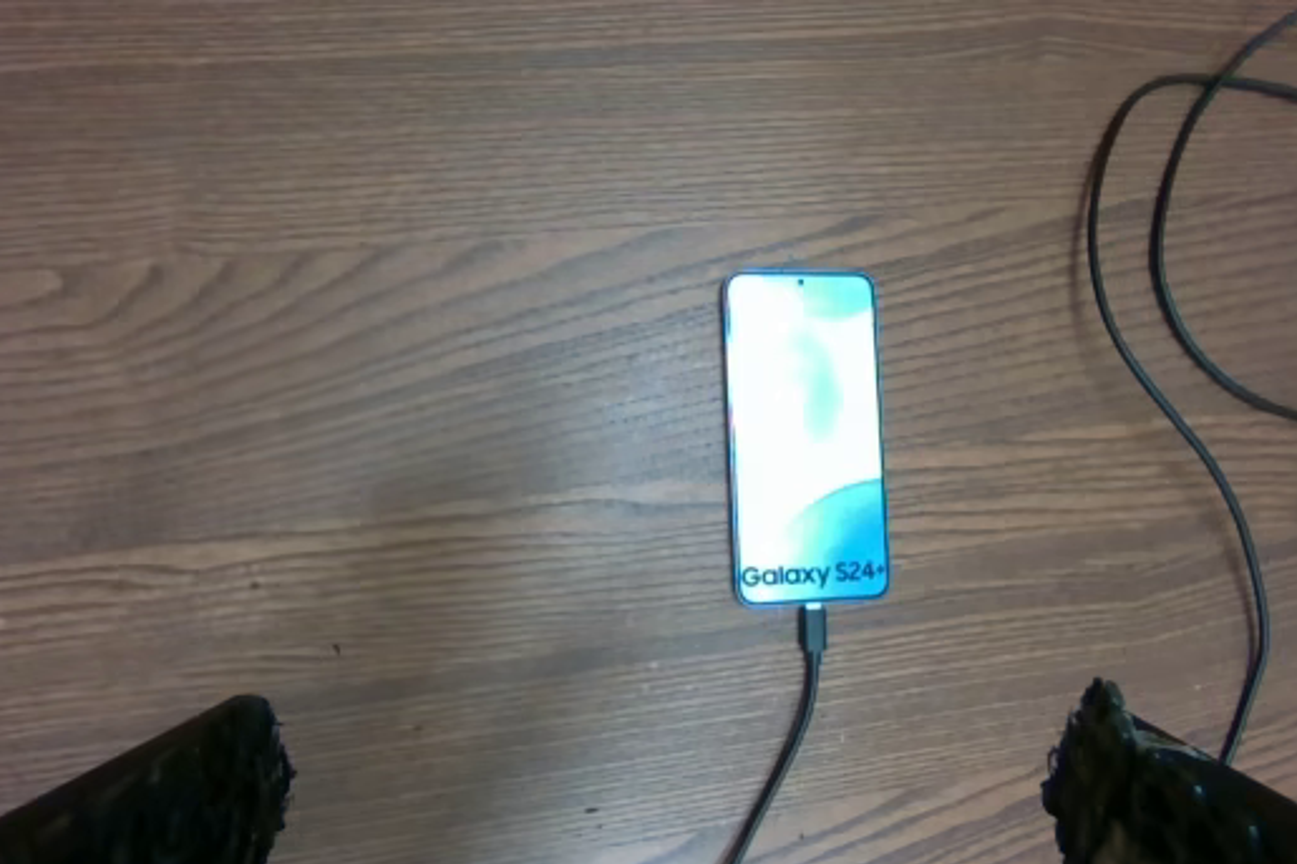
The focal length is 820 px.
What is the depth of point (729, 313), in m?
0.394
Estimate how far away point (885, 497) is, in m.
0.398
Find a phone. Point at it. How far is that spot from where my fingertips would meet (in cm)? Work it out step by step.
Where the fingertips would meet: pixel (676, 744), depth: about 9.5 cm
Phone: pixel (797, 313), depth: about 39.9 cm
Ahead = object depth - fingertip depth = 39.9 - 9.5 = 30.4 cm
Right of the fingertips: about 5.5 cm
Down from the fingertips: about -10.2 cm
Distance = sqrt(ahead^2 + right^2 + down^2) = sqrt(30.4^2 + 5.5^2 + (-10.2)^2) = 32.5 cm
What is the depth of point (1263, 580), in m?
0.441
